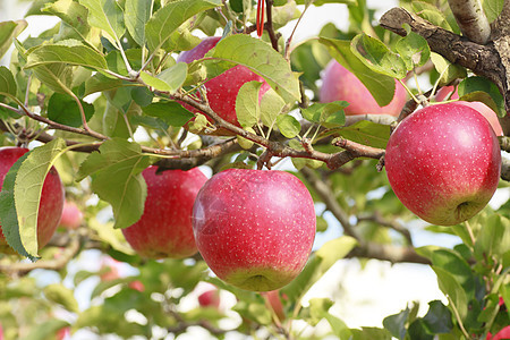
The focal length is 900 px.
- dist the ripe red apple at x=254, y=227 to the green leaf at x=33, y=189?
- 15.8 cm
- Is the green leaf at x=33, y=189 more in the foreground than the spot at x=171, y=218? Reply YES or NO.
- YES
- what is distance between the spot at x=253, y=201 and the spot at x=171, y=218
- 20.0 cm
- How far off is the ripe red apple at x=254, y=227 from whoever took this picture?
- 63.5 cm
